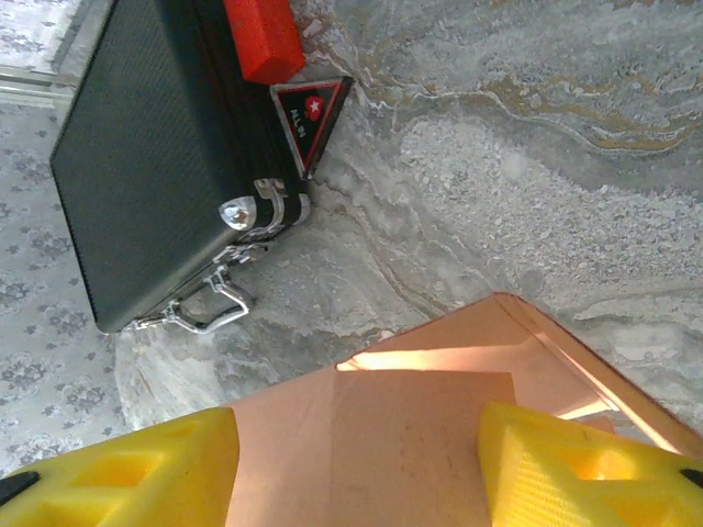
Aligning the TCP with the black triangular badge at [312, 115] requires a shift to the left.
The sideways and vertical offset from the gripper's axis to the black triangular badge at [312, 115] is 3 cm left and 4 cm up.
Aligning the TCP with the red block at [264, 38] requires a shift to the left.
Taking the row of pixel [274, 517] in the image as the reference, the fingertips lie above it.
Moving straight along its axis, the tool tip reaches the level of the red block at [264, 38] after 22 cm.
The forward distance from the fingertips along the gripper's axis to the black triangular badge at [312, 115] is 21 cm.
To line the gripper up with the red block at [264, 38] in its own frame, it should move 5 cm left and 9 cm up.
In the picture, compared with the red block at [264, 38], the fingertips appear lower.
